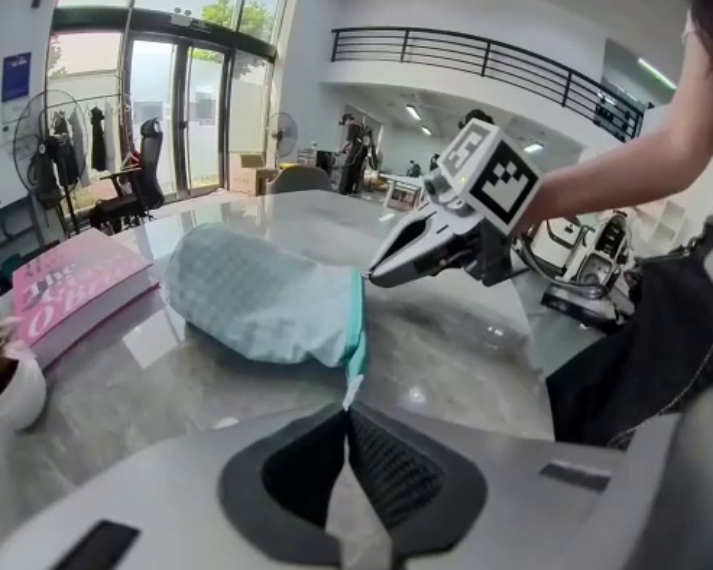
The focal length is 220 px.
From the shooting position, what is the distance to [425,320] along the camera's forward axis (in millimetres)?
249

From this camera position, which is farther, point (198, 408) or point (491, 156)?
point (491, 156)

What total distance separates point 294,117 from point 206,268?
15.103 feet

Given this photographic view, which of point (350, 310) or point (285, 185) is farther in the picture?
point (285, 185)

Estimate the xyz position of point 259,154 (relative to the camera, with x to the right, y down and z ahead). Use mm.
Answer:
(-1649, -2305, 3279)

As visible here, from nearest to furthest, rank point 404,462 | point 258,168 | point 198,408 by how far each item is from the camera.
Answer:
point 404,462, point 198,408, point 258,168

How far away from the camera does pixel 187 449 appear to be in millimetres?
91

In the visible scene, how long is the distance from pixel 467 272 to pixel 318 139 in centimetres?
498.2

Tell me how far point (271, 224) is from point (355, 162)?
13.558 feet

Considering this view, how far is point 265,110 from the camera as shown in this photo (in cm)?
312.1

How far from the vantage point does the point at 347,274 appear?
251mm

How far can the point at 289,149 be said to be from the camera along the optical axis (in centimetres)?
360.2

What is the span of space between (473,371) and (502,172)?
18.1cm

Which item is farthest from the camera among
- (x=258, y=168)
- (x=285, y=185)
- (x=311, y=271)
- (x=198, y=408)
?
(x=258, y=168)

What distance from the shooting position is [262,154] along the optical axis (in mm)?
3433

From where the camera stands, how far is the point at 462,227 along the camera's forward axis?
0.182 m

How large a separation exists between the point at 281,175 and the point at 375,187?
13.348ft

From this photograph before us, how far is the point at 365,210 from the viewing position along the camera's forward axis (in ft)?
2.042

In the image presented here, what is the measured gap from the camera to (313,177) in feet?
3.900

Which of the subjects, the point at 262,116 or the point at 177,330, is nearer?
the point at 177,330

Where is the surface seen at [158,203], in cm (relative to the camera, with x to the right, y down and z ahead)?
(-180.0, -78.3, 149.6)

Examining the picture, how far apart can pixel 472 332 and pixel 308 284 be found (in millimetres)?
202

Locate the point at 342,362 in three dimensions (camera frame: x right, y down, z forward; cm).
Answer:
(-1.1, 6.0, 16.2)
